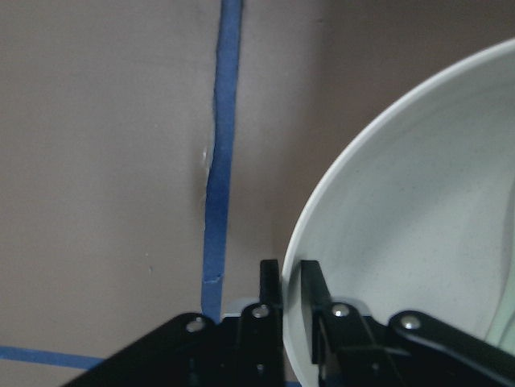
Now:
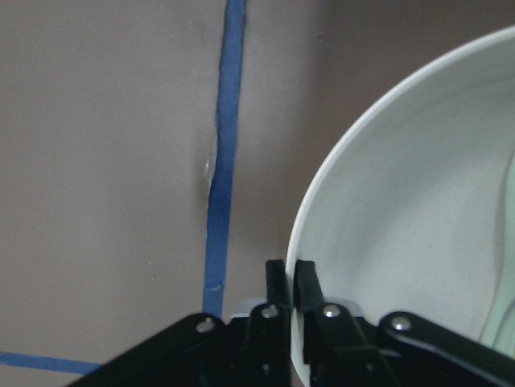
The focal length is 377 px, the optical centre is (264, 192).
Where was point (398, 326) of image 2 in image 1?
on the gripper
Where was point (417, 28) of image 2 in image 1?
out of view
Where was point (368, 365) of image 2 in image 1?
on the gripper
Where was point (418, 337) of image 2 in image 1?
on the gripper
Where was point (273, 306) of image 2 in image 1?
on the gripper
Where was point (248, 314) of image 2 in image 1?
on the gripper
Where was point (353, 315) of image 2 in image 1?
on the gripper
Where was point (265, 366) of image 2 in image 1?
on the gripper
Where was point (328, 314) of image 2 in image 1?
on the gripper
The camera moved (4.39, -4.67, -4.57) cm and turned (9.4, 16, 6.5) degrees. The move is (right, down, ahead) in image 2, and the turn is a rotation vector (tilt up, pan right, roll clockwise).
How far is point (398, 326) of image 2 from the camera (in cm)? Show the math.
In image 1: it moves with the camera, so can't triangulate
Depth by eye ≈ 10.3 cm
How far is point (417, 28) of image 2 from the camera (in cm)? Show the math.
In image 1: out of view, so can't triangulate
Depth by eye ≈ 20.4 cm
